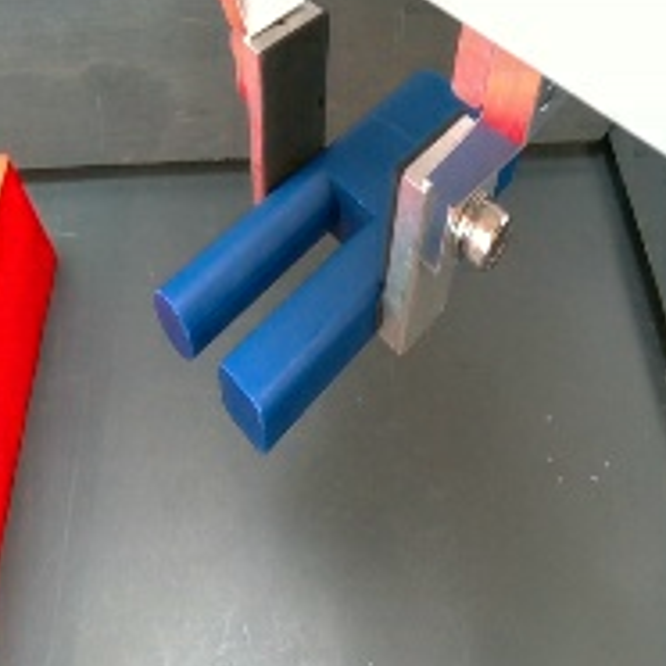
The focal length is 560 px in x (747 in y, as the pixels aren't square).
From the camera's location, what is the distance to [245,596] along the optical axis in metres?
0.202

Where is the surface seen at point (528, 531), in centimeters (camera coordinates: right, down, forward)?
(7.4, 5.6, 21.3)

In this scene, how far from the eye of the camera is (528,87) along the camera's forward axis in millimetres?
107

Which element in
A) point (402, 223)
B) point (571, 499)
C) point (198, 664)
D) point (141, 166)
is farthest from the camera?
point (141, 166)

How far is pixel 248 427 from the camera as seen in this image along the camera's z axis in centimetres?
12.8

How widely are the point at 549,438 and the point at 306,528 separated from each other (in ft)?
0.334

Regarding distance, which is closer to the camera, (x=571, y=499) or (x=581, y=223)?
(x=571, y=499)

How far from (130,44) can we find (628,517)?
27.1cm

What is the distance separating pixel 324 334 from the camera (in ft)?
0.433

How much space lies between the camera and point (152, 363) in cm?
24.4

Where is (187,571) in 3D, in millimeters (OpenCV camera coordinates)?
(-55, 67, 206)

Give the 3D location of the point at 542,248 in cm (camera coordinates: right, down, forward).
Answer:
(9.9, -3.0, 27.0)

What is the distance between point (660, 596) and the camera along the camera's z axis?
20.3 centimetres

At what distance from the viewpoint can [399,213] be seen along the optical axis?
0.120m

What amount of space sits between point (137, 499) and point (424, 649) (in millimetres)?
117

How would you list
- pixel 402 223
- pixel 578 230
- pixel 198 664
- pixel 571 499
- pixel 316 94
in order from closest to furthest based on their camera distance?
1. pixel 402 223
2. pixel 316 94
3. pixel 198 664
4. pixel 571 499
5. pixel 578 230

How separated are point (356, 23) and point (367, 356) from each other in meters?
0.122

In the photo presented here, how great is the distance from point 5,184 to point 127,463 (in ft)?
0.329

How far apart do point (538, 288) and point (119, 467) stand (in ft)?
0.632

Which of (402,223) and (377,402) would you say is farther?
(377,402)

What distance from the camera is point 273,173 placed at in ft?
0.509

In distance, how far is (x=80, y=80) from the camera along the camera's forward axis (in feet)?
0.907

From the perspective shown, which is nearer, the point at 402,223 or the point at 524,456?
the point at 402,223
